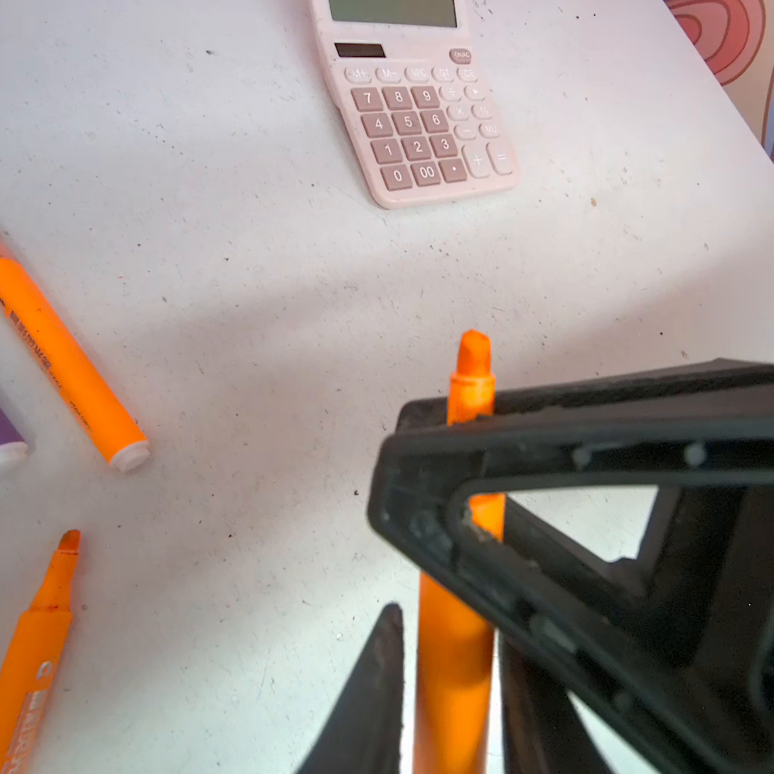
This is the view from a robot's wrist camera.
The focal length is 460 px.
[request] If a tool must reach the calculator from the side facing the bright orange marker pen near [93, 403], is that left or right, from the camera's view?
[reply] Left.
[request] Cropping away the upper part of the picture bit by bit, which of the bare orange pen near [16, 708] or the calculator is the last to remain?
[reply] The bare orange pen.
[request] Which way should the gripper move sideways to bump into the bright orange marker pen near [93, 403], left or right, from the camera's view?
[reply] Left.
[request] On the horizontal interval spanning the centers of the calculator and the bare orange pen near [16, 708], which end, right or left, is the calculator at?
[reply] Right.
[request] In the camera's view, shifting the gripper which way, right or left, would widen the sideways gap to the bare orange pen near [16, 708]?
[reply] Right.
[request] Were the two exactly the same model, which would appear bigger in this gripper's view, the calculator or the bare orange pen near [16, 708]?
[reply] The bare orange pen.
